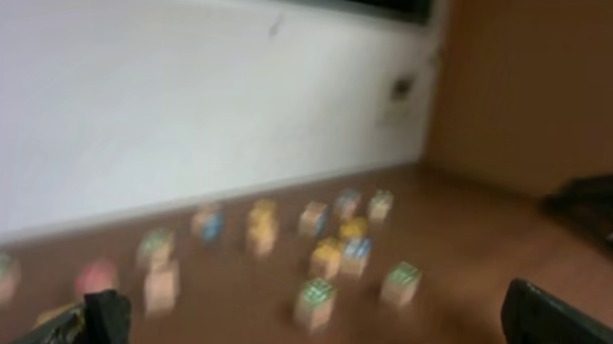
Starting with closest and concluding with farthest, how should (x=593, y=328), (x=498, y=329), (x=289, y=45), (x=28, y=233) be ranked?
(x=593, y=328) < (x=498, y=329) < (x=28, y=233) < (x=289, y=45)

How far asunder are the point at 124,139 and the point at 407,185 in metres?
0.66

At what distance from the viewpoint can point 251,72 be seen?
697 millimetres

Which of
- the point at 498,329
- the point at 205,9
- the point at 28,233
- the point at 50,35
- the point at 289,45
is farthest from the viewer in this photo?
the point at 289,45

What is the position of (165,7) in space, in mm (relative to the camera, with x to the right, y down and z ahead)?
(-223, -260, 567)

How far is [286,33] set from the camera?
724 millimetres

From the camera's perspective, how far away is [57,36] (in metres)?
0.49

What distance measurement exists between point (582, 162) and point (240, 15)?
0.81 m

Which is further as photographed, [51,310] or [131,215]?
[131,215]

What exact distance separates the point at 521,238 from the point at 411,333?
39.3 centimetres

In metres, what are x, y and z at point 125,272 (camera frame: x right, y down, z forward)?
(-0.245, 0.137, 0.477)

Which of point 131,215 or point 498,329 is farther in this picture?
point 131,215

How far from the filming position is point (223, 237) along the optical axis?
0.59 metres

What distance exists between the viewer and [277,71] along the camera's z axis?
0.73 meters

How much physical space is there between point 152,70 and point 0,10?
0.19 m

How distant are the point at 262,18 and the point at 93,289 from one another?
53.2 centimetres

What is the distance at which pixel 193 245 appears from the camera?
0.56 m

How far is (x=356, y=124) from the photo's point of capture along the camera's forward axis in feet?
3.07

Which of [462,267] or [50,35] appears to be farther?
[462,267]

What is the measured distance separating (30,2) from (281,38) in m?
0.40

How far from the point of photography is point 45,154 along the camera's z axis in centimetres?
51.4

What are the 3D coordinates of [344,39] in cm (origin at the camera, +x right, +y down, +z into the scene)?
(8.5, -30.3, 82.5)

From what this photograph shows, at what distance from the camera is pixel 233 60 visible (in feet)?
2.18
